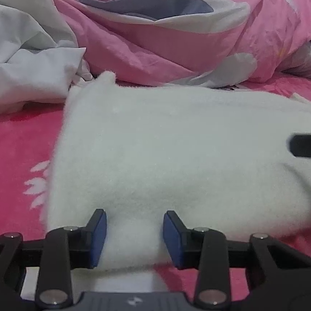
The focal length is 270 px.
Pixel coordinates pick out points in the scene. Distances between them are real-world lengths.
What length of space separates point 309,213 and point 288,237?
2.4 centimetres

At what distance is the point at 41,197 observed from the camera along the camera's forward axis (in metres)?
0.19

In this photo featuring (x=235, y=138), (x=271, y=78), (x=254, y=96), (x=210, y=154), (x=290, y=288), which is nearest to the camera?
(x=290, y=288)

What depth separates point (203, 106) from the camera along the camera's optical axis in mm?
319

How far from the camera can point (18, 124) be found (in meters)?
0.28

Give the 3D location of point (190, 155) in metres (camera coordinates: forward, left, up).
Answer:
(0.211, -0.027, 0.000)

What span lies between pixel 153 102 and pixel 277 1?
0.61m

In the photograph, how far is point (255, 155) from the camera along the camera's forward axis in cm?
21.9

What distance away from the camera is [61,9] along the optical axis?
0.39 meters

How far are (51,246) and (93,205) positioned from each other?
0.07 meters

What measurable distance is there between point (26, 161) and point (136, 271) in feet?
0.46

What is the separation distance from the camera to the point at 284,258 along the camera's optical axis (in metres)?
0.09

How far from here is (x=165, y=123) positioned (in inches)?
10.32

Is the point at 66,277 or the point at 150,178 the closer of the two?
the point at 66,277

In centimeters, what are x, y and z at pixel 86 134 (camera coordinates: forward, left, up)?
(21.2, 5.5, 1.7)

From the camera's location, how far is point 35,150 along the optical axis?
0.782ft

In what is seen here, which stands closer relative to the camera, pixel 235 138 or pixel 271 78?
pixel 235 138

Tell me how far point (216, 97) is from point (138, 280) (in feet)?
0.93

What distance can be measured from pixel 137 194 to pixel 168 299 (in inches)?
4.41

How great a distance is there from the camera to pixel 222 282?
6.9cm

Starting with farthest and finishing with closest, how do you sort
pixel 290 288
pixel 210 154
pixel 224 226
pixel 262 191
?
pixel 210 154 > pixel 262 191 > pixel 224 226 > pixel 290 288

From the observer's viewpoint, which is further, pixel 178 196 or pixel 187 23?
pixel 187 23

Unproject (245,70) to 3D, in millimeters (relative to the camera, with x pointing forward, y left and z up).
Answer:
(519, -187, 174)
